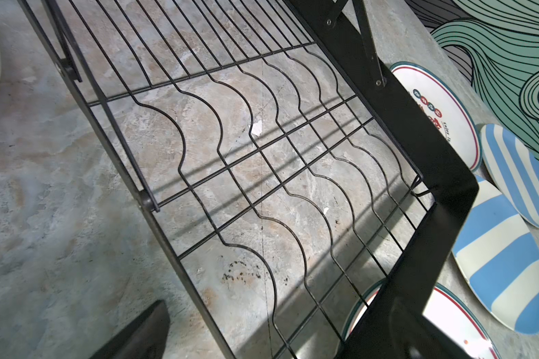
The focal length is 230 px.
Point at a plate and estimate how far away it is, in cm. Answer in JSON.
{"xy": [433, 95], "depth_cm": 42.6}
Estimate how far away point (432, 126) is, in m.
0.259
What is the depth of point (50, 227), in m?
0.152
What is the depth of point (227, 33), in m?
0.269
